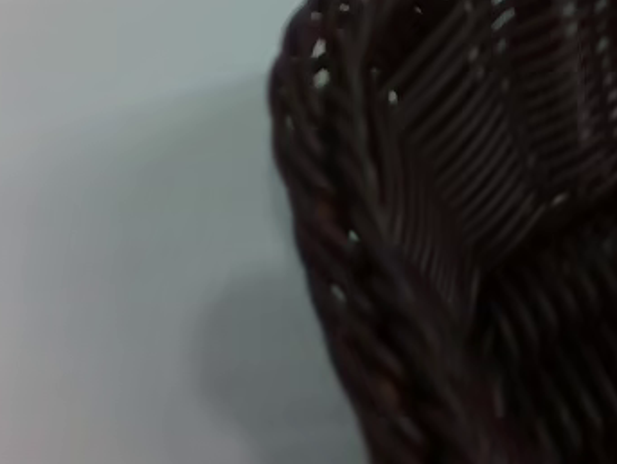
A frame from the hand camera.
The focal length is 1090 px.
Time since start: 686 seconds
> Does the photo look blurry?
Yes, it looks blurry.
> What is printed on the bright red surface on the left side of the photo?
The surface on the left isn't bright red but a pale grayish white, and nothing is printed on it.
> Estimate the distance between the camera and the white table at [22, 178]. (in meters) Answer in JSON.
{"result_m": 0.351}
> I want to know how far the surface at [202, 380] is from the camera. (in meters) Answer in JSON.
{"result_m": 0.316}
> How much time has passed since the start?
686 seconds have passed since the start.
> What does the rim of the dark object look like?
It has a twisted, braided look, like a thick rope.
